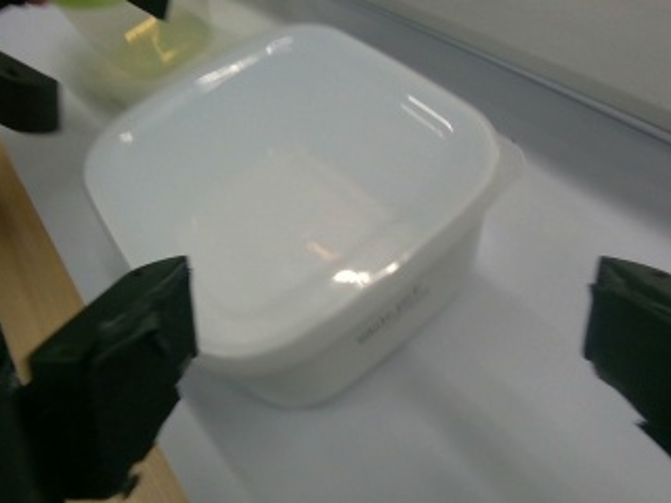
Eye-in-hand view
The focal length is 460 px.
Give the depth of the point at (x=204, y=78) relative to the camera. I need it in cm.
The camera is 17.4 cm from the point at (x=204, y=78).
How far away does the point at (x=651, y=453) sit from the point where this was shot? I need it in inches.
5.5 in from the camera.
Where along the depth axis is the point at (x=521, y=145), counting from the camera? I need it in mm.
Close to 215 mm.
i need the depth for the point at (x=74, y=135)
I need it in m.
Looks like 0.286 m.
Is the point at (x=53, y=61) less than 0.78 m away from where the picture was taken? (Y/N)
Y
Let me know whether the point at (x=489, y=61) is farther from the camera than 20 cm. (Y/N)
Y
